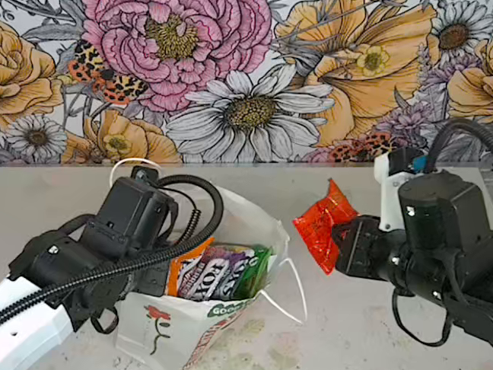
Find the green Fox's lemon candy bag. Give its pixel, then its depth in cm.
(252, 276), 83.4 cm
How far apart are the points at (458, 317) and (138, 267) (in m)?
0.312
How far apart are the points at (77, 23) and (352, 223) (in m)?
0.648
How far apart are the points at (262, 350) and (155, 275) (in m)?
0.359
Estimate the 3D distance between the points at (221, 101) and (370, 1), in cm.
32.6
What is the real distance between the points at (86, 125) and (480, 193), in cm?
85.6
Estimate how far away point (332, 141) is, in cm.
123.4
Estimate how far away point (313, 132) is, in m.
1.211
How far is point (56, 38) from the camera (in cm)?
103.0
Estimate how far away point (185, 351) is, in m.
0.842
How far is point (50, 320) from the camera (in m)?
0.481
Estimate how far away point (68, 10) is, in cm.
99.1
